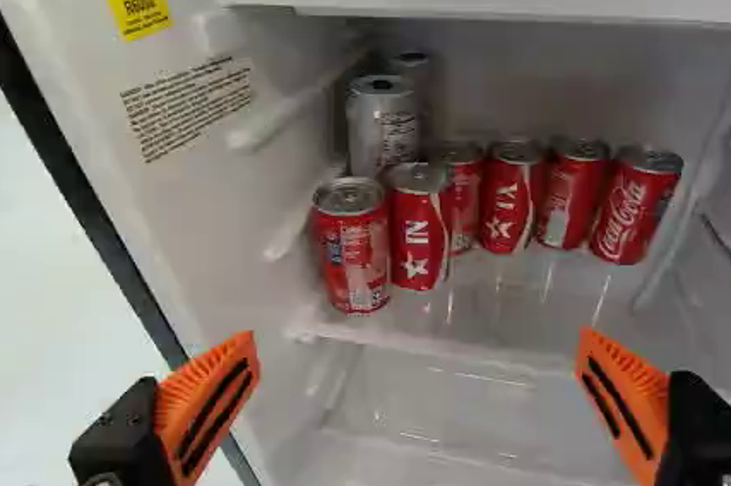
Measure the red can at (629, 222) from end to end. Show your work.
Real span ≈ 10.4 cm
Edge pixels: (617, 262), (653, 151)
Span in pixels = √((653 - 617)² + (262 - 151)²) = 117 px
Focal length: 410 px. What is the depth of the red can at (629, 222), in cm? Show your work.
Depth = focal length · real span / span in pixels = 410 · 10.4 / 117 = 36.4 cm
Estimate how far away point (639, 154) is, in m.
0.357
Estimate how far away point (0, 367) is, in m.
0.754
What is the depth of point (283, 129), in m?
0.283
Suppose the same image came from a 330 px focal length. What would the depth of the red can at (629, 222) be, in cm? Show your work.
Depth = focal length · real span / span in pixels = 330 · 10.4 / 117 = 29.3 cm
